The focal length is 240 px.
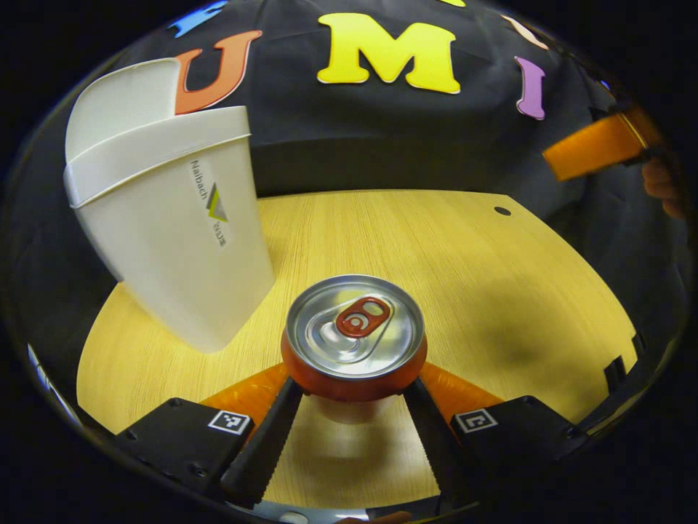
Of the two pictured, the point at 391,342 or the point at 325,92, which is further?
the point at 325,92

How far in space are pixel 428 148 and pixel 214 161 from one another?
0.502m

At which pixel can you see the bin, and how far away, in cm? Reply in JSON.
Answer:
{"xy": [173, 218], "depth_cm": 14.5}

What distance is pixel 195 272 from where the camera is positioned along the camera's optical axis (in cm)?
18.1

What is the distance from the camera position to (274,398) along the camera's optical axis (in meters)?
0.087

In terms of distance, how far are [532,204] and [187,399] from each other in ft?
3.406

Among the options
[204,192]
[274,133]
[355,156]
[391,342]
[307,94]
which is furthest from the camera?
[355,156]

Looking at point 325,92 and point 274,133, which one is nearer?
point 325,92

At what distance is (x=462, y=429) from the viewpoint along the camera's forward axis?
0.172ft

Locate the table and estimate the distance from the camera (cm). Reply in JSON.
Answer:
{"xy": [475, 262], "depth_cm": 37.2}

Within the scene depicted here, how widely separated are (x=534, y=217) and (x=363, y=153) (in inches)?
21.68

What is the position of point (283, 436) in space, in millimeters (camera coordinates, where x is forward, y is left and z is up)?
(74, 31, -90)

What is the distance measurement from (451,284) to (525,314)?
14.0 cm

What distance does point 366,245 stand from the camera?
0.413 meters

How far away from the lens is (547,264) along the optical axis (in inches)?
14.76

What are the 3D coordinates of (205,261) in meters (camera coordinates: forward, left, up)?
(0.192, 0.137, 0.001)

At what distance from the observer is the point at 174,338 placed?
241 mm

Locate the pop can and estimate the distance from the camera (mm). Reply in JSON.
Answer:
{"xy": [354, 338], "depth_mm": 78}

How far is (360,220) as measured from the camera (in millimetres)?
486

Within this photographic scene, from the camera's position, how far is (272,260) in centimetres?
37.9
